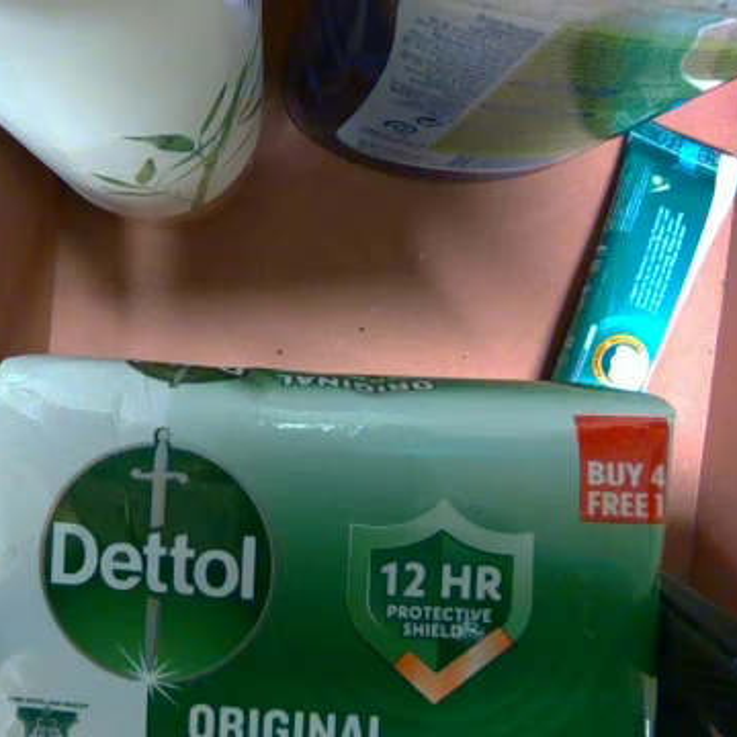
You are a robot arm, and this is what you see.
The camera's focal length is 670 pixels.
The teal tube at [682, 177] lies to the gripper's right.
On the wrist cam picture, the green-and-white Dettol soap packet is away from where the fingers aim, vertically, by 2 centimetres up.
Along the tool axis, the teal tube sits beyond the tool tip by 11 centimetres.
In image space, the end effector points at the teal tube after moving up.
